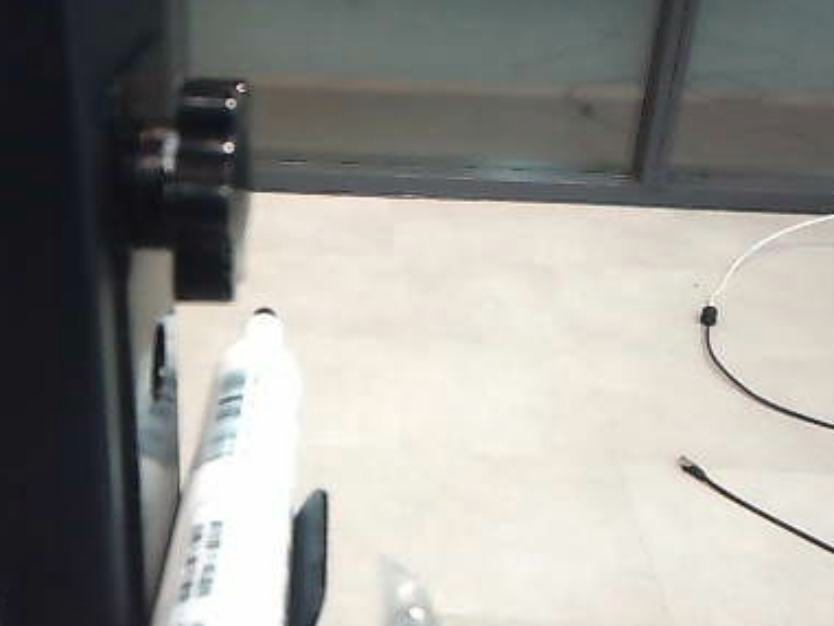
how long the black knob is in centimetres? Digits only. 2.1
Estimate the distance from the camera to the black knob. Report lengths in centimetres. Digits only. 8.9
